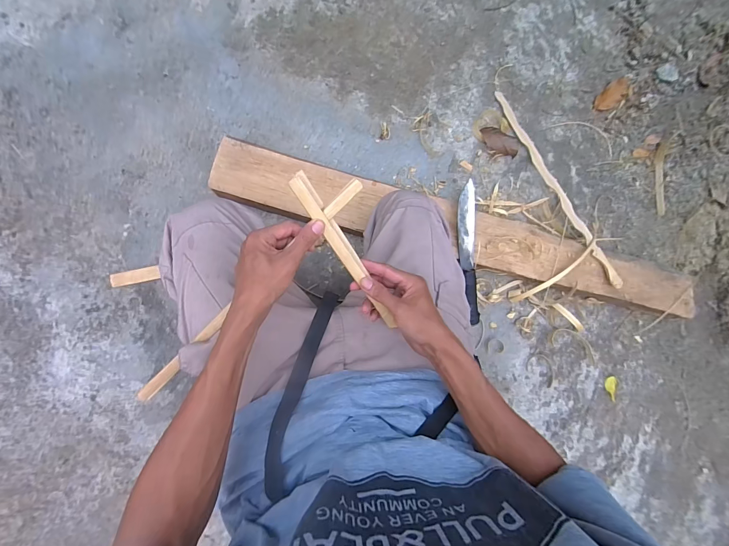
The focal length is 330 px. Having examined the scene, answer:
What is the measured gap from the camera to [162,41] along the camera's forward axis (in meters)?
0.725

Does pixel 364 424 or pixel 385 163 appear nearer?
pixel 364 424

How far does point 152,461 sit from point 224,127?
0.660 metres

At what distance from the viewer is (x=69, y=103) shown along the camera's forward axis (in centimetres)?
69.3

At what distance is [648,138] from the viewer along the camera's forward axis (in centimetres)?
84.5

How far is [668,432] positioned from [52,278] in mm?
1448

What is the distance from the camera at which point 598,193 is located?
830mm

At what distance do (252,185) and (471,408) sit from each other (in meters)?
0.570

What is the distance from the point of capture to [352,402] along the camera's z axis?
0.394 metres

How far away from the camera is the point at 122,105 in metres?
0.706

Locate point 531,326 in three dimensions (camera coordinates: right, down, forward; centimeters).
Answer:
(39.7, 12.6, 79.1)

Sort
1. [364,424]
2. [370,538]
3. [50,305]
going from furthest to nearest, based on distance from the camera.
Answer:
1. [50,305]
2. [364,424]
3. [370,538]

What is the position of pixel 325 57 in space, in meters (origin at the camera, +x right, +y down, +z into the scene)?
(-0.089, -0.496, 0.768)

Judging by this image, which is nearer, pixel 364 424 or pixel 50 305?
pixel 364 424

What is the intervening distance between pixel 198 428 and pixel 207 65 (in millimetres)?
751

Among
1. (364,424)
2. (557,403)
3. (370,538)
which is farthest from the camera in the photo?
(557,403)

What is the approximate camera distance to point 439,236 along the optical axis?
0.586m

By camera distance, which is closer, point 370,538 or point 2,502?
point 370,538

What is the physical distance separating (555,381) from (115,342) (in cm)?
98.0

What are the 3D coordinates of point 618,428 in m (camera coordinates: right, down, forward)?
(0.615, 0.376, 0.807)

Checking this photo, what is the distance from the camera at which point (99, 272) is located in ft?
2.261

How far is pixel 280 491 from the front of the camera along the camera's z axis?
361 mm

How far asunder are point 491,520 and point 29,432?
0.860 m
